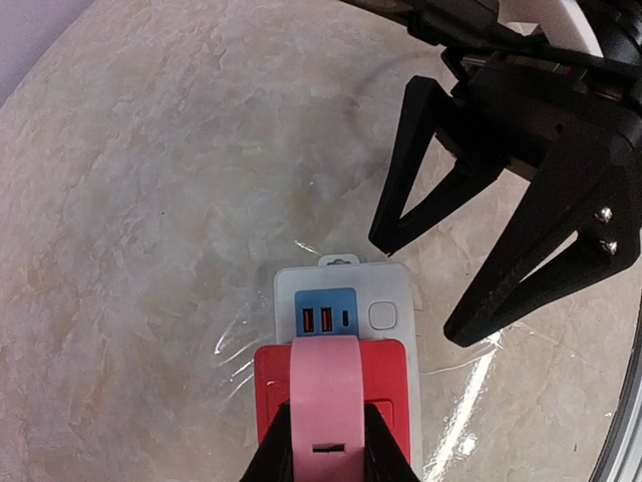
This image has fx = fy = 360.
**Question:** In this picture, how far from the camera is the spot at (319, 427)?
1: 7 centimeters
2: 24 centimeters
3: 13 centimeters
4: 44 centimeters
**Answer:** 1

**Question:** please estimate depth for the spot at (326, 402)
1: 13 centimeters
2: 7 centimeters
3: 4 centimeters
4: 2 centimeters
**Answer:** 2

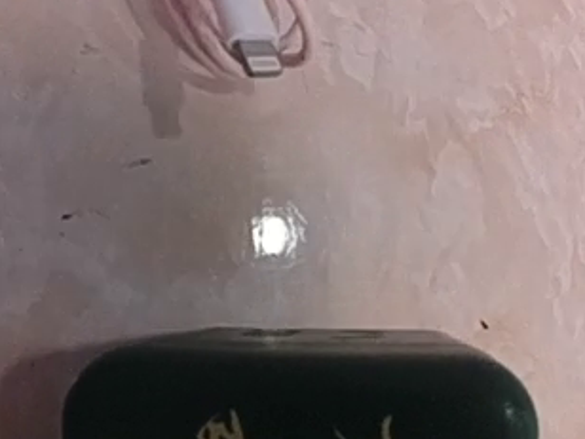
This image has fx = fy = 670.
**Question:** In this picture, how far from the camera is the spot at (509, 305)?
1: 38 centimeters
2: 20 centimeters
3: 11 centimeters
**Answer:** 2

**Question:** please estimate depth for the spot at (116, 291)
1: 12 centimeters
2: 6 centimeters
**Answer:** 1

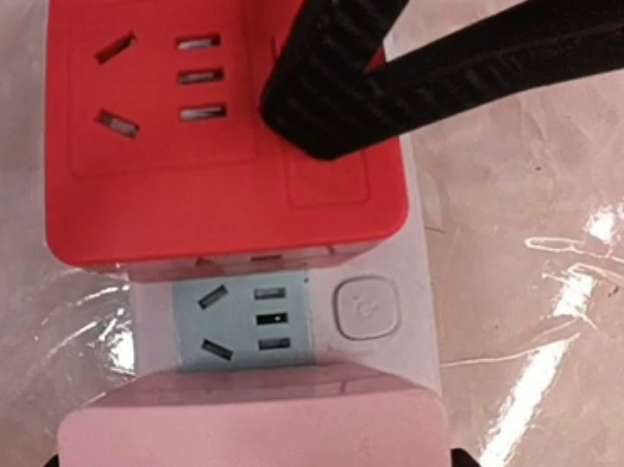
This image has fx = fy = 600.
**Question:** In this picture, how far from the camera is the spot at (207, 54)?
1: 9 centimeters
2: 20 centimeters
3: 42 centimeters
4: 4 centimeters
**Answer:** 1

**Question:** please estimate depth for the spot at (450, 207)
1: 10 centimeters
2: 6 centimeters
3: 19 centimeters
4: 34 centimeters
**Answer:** 3

